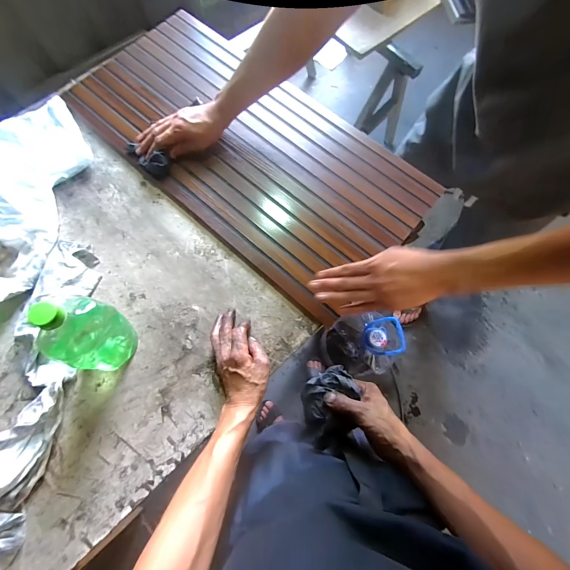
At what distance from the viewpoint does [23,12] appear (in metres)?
0.95

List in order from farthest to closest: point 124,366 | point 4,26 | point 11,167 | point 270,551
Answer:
1. point 4,26
2. point 11,167
3. point 124,366
4. point 270,551

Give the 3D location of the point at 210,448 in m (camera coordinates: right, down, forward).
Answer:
(-0.098, 0.214, 0.393)

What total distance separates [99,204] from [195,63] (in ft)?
1.29

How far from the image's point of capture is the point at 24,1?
0.93m

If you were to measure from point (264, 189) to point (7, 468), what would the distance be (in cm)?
60.2

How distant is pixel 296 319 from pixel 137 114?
54.8cm

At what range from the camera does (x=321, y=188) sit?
593mm

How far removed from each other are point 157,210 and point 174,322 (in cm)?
22.7

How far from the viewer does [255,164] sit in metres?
0.60

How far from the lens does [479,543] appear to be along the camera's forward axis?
329 millimetres

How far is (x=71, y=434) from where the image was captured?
1.535 ft

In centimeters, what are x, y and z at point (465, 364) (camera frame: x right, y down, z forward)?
(76.6, 33.5, 128.8)

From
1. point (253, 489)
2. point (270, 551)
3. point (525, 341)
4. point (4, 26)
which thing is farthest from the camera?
point (525, 341)

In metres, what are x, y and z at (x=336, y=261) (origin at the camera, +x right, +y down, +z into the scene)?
(0.093, -0.044, 0.548)

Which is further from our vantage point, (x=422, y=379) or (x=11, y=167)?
(x=422, y=379)

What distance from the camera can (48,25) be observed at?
99.7 centimetres

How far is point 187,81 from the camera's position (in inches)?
25.78

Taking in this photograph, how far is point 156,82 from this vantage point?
2.125 ft

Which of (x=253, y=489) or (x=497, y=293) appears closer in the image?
(x=253, y=489)

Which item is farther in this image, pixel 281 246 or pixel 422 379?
pixel 422 379

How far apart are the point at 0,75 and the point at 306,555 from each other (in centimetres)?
160.9

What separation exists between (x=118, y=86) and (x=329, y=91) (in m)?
1.36
